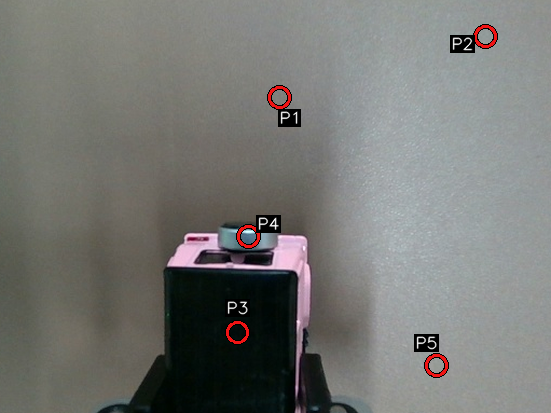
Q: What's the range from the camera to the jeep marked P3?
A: 128 millimetres
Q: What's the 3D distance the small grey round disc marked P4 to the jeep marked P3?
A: 32 millimetres
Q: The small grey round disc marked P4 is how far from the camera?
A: 140 millimetres
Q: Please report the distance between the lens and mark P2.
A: 169 millimetres
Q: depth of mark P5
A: 178 millimetres
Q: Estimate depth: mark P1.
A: 175 millimetres
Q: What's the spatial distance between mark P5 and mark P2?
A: 136 millimetres
